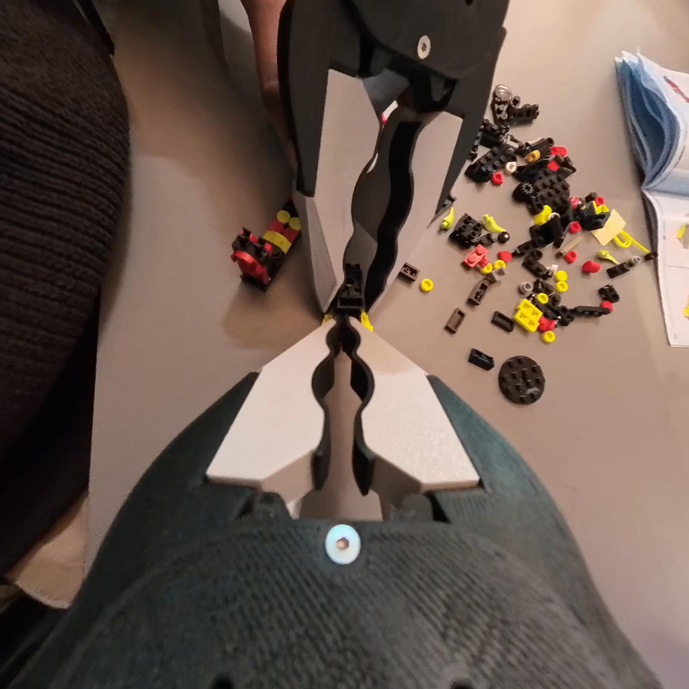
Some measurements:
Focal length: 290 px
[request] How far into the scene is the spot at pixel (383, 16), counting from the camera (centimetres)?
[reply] About 9.4 cm from the camera.
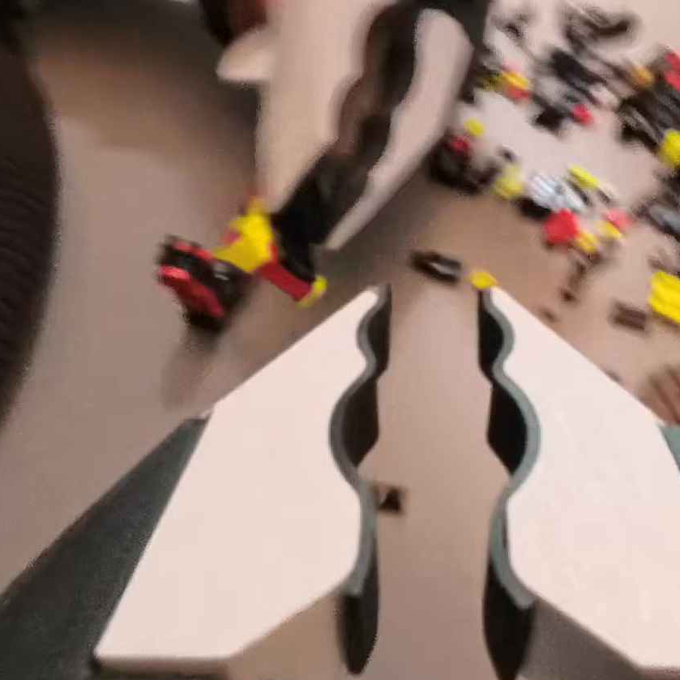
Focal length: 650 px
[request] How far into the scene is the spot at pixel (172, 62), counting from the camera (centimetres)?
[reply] About 34.1 cm from the camera.
